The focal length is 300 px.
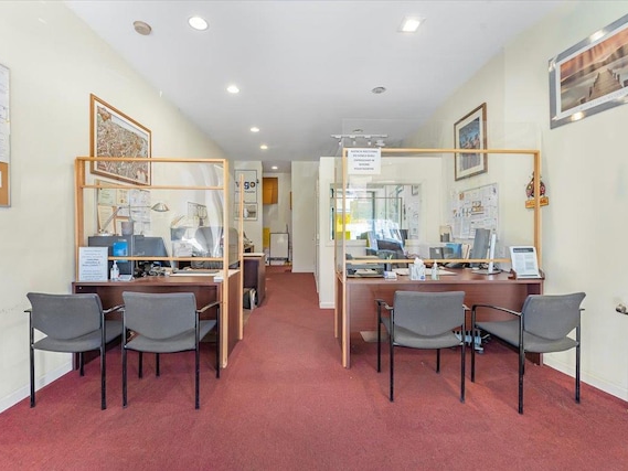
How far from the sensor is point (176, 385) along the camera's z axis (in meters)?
2.37

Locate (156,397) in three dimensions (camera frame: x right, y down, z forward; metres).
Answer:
(-1.16, 1.20, 2.20)

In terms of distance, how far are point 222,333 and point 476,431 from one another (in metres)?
2.05

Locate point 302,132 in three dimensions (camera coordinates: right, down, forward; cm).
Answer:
(-21, -194, 566)

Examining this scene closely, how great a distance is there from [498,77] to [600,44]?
105 centimetres

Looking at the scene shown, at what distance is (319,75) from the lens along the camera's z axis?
354 cm

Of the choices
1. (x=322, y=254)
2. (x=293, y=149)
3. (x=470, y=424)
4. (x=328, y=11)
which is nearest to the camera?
(x=470, y=424)

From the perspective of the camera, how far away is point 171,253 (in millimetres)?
2929

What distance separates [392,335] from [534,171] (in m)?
2.00

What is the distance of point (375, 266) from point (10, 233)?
292 centimetres

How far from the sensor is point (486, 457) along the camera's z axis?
163 cm

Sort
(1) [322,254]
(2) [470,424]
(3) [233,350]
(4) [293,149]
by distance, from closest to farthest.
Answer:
(2) [470,424] < (3) [233,350] < (1) [322,254] < (4) [293,149]

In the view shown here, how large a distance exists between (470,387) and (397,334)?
76 centimetres

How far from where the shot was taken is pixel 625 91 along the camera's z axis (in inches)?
80.5

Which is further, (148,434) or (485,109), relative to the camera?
(485,109)

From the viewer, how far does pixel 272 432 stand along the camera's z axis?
182cm

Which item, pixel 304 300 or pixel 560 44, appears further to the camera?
pixel 304 300

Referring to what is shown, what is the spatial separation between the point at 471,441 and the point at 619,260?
1.64 m

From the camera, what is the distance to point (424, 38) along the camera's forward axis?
2850 millimetres

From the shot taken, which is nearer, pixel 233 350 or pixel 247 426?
pixel 247 426

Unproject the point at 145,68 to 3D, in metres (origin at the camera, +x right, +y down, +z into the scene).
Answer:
(-1.94, -1.91, 3.42)

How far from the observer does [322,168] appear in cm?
492

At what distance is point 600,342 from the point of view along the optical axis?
2259mm
